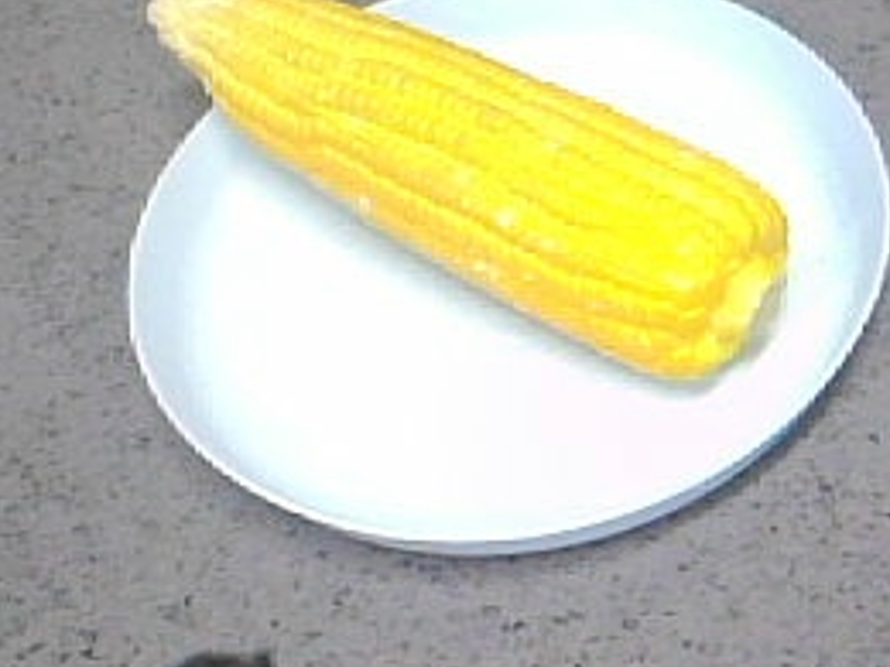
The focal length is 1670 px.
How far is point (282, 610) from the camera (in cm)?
36.5
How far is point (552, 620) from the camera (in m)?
0.36
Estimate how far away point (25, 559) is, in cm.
38.1
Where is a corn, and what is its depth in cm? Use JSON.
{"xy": [600, 224], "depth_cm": 36.2}
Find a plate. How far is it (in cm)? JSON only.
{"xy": [344, 377], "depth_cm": 39.9}
